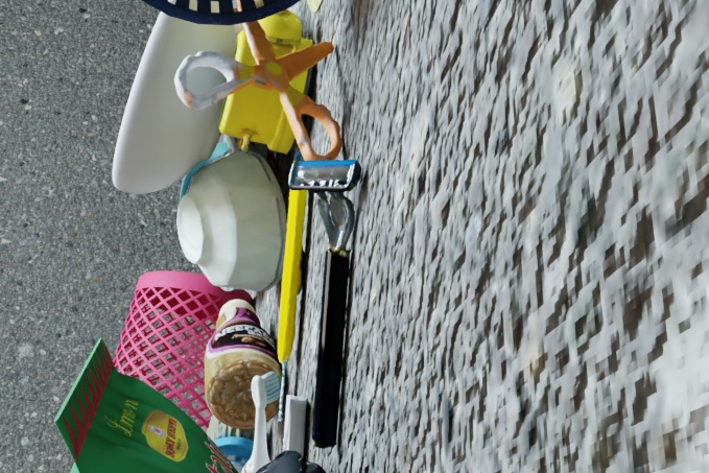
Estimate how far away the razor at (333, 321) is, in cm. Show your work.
Edge pixels: (343, 160), (317, 447)
Physical span across the view ≈ 14.4 cm
Apparent span = sqrt((343 - 317)^2 + (447 - 160)^2) = 288 px
Focal length ≈ 960 px
Depth = focal length * physical span / apparent span = 960 * 14.4 / 288 = 48.0 cm
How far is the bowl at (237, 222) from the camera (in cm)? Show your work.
Edge pixels: (231, 152), (231, 290)
Physical span across the view ≈ 11.1 cm
Apparent span = 290 - 152 = 138 px
Depth = focal length * physical span / apparent span = 960 * 11.1 / 138 = 77.2 cm
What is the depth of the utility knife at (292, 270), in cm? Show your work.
Edge pixels: (299, 189), (287, 375)
Physical span across the view ≈ 12.6 cm
Apparent span = sqrt((299 - 287)^2 + (375 - 189)^2) = 186 px
Depth = focal length * physical span / apparent span = 960 * 12.6 / 186 = 65.0 cm
